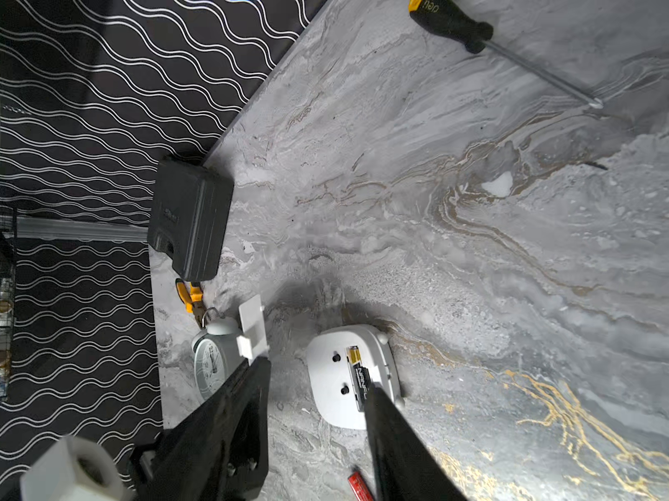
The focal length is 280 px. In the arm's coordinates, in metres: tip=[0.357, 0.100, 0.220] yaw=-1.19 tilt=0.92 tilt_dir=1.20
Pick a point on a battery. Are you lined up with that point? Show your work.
Battery: pixel (359, 373)
Where the gripper would land if lowered straight down: (469, 328)
Gap right in the image ~ -0.091 m
Gap up in the image ~ -0.048 m
Image right, in the arm's axes = (cos(yaw), sin(yaw)) = (cos(-1.19), sin(-1.19)) = (0.372, -0.928)
Image up, in the arm's axes = (-sin(yaw), cos(yaw)) = (0.928, 0.372)
Move = gap right * image right + gap up * image up = -0.091 * (0.372, -0.928) + (-0.048) * (0.928, 0.372) = (-0.078, 0.067) m
New position = tip + move = (0.357, 0.100) + (-0.078, 0.067) = (0.279, 0.167) m
Length of the move = sqrt((-0.078)**2 + 0.067**2) = 0.103 m
Lined up (within 0.02 m)? 0.103 >= 0.02, so no
